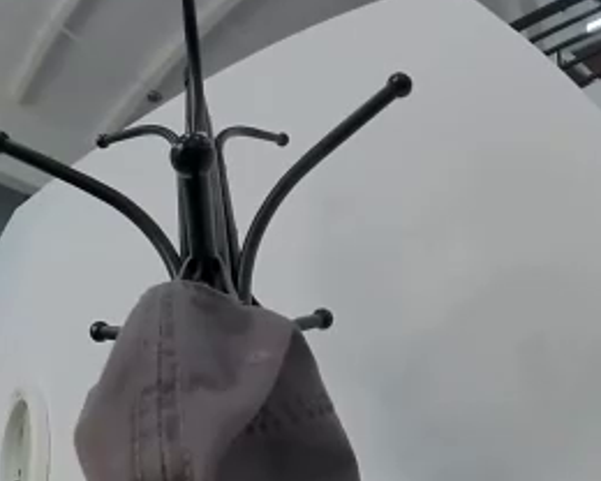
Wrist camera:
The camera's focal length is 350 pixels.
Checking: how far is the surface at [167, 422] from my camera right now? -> 8.5 cm
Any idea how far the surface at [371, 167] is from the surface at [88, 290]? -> 98.8 cm
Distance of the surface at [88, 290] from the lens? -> 105.3 cm
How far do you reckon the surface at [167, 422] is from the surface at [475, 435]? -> 38.1 cm
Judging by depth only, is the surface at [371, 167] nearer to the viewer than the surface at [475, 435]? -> no
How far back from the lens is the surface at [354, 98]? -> 70.6 cm
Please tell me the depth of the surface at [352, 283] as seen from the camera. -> 52.3 cm
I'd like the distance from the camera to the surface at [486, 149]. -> 51.0 cm
